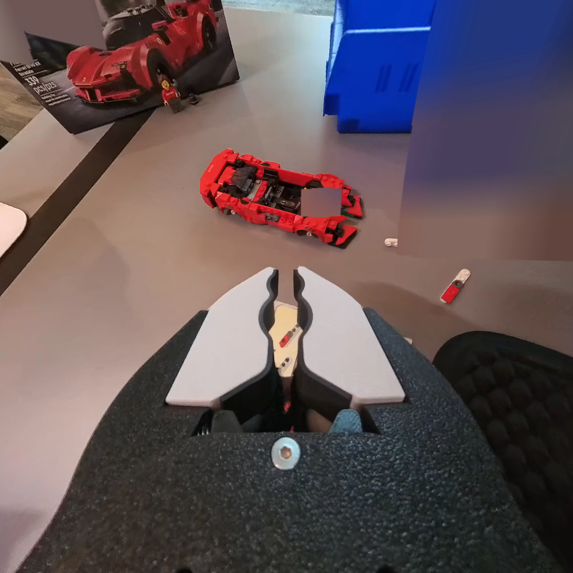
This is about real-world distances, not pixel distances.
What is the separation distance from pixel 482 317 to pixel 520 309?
0.033m

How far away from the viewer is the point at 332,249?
24.7 centimetres

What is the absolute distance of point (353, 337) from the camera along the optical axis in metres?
0.082

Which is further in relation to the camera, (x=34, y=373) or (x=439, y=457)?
(x=34, y=373)

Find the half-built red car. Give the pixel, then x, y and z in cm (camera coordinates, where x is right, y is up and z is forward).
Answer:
(280, 198), at (-0.7, 9.9, 27.0)

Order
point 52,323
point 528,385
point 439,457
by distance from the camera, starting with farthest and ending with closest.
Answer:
1. point 52,323
2. point 528,385
3. point 439,457

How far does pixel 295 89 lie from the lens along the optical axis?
34.3 cm

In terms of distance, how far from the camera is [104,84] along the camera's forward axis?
31.6cm

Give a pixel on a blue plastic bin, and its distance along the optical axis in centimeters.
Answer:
(371,77), 23.5 centimeters

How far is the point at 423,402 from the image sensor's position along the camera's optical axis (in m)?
0.062

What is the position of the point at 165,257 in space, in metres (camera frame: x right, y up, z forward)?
(-0.132, 0.032, 0.263)

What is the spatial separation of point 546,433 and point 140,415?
0.792 ft

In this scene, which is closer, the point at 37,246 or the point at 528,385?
the point at 528,385

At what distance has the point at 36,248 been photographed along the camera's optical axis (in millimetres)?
285

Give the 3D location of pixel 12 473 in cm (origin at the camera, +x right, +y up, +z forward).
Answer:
(-22.7, -15.5, 20.0)

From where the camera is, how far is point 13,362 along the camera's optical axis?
23.5 centimetres

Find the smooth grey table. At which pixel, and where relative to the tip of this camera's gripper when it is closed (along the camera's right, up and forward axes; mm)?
(139, 279), offset (-156, -2, 111)

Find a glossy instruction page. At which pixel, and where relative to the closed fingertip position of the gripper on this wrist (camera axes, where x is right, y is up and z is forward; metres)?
(283, 328), offset (-0.002, -0.048, 0.077)

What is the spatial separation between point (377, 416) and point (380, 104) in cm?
31.4

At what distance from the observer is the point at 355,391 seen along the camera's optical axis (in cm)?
6.5

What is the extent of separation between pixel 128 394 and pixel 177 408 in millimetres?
15
